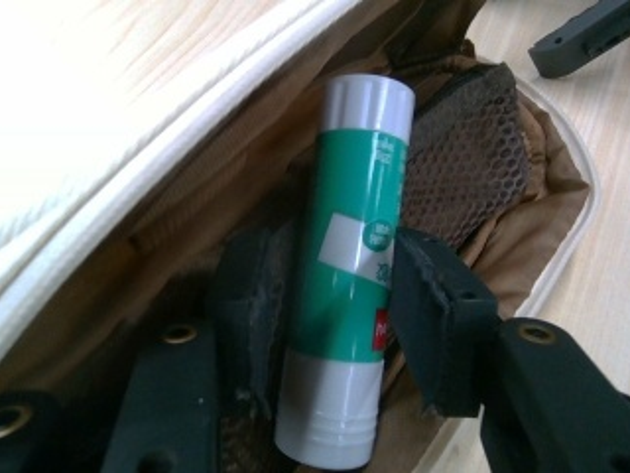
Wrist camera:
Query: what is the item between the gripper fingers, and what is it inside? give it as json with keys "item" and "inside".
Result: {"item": "glue stick", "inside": "open fabric pouch"}
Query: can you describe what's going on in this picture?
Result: a dark gripper has its two fingers on either side of a green and white glue stick, inside an open fabric pouch. the pouch has a brown lining with a mesh pocket and a pale outside. it's on a light wood-look surface, with part of a dark object at the top right.
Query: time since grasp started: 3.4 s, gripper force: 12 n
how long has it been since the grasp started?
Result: it's been 3.4 s since the grasp started.
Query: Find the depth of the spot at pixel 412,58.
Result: 7.0 inches
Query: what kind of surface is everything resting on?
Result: a light wood-grain surface
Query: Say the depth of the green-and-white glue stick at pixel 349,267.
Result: 3.8 inches
